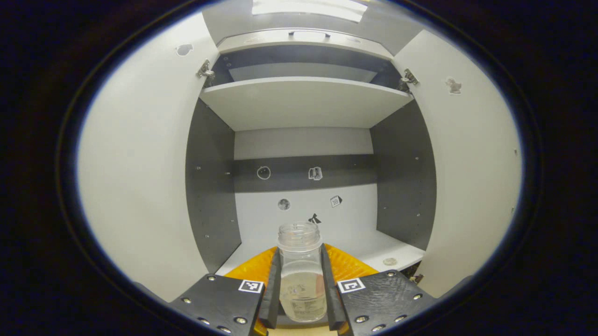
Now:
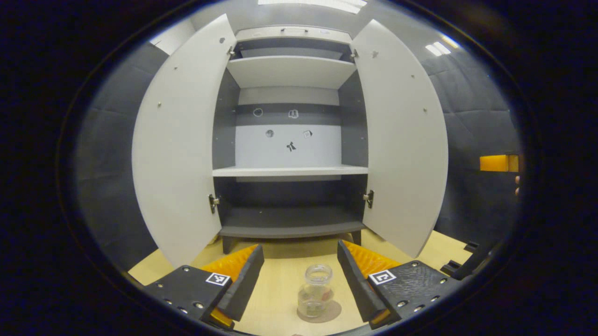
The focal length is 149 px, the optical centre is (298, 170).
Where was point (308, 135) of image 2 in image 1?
[336, 202]
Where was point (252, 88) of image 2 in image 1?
[252, 132]
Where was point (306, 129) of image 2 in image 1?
[333, 195]
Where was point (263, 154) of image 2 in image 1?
[277, 232]
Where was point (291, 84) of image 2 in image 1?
[307, 126]
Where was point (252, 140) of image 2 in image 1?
[260, 214]
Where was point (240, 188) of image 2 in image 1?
hidden
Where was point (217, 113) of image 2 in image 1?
[197, 195]
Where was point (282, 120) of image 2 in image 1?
[300, 184]
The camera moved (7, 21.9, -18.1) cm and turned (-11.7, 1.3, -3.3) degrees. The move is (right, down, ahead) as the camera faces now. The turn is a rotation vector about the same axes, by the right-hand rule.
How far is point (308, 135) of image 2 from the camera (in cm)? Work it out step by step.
Match in image 1: (336, 202)
Lens distortion: too large to triangulate
Depth by eye ≈ 68.8 cm
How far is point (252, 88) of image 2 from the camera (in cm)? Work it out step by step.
Match in image 1: (252, 132)
Lens distortion: too large to triangulate
Depth by eye ≈ 62.9 cm
